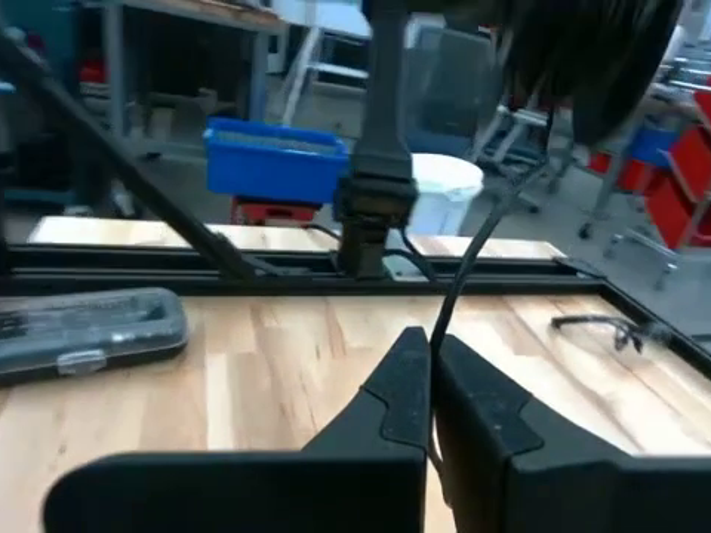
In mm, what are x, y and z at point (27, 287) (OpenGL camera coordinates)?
(-297, -20, -451)

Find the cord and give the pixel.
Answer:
[461, 282]

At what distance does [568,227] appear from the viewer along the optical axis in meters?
3.432

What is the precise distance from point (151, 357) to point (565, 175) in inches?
172.89

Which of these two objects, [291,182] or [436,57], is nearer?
[291,182]

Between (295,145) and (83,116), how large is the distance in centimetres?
160.6

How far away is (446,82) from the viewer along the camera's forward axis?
9.237 ft

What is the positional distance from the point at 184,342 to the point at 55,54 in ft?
6.399

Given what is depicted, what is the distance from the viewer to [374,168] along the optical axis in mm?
489

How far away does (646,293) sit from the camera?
2620 millimetres

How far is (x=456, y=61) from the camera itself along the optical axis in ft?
9.053

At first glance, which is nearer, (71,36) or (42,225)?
(42,225)

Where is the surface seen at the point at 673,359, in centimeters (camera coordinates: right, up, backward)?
(37.8, -11.0, -54.2)

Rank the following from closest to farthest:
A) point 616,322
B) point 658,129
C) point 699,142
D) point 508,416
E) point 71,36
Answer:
point 508,416 → point 616,322 → point 71,36 → point 699,142 → point 658,129

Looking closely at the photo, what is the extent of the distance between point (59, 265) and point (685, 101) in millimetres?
3299

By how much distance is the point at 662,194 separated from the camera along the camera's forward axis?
2.834 metres

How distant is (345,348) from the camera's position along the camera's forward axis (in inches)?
18.18

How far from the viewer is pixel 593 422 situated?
42.1 centimetres
